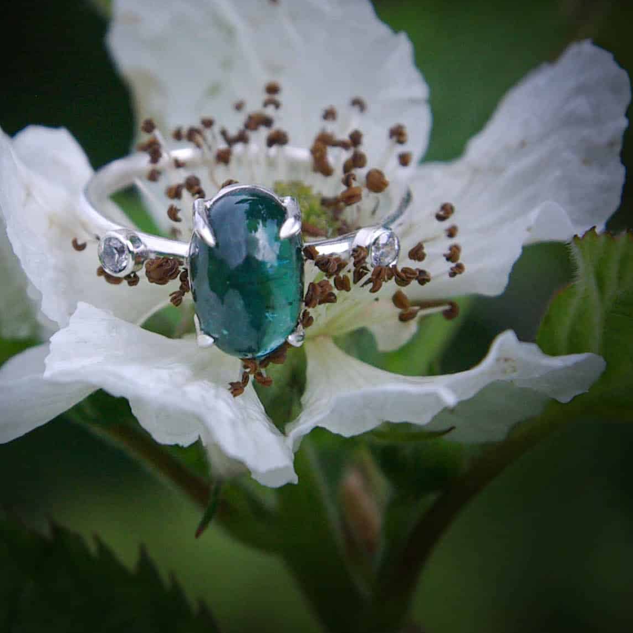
**Depth check: which is nearer the camera, the ring at pixel (232,253) or pixel (283,47)?**
The ring at pixel (232,253), I think.

**What is the depth value of the teal green gemstone at pixel (247,275)?**
8.1 centimeters or so.

**What's the spatial distance between the silver ring band at pixel (180,248) and the teal green gemstone at pixel (247,275)?**
~0.8 centimeters

**quick q: the silver ring band at pixel (180,248) under 18 centimeters from the cam? (yes/no)**
Yes

**What's the camera's distance to the white petal at pixel (255,38)?**
It's roughly 10.7 centimeters from the lens.

**How far is pixel (243,294) from me, looking through this camera?**
That's 8.1 centimeters.

**From this vantage point, how far off is pixel (576,177)?**
Estimated at 9.6 centimeters.

**Find the depth of pixel (457,496).**
It's about 8.8 centimeters away.

